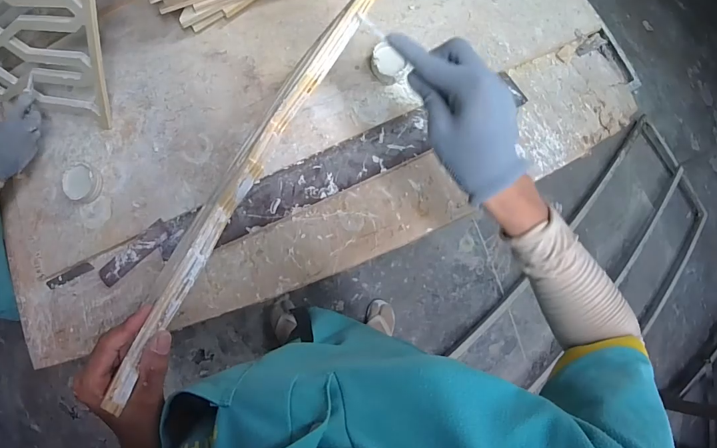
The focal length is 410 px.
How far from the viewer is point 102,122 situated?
0.550 metres

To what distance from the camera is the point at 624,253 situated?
5.048 ft

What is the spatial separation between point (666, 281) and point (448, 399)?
1.970 meters

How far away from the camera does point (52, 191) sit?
0.537 m

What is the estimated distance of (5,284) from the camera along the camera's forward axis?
53.5 cm

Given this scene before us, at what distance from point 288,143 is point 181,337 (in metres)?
1.045

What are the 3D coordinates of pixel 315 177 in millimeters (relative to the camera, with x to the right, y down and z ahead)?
(-63, -67, 596)

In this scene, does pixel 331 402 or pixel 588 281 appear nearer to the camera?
pixel 331 402

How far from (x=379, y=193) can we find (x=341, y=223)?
72 mm

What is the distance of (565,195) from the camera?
152.5cm

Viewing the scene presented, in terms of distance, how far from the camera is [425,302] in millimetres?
1427

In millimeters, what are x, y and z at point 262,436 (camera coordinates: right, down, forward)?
(-56, 139, 235)

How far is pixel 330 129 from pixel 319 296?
0.880 metres

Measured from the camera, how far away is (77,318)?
526mm

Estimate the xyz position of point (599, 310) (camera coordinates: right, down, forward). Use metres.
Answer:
(0.221, 0.083, 0.319)

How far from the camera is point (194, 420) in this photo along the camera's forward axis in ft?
0.856

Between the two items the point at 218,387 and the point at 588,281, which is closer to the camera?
the point at 218,387

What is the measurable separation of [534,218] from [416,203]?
29.6 centimetres

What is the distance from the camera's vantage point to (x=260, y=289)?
550 mm

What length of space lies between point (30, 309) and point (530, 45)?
1012 mm
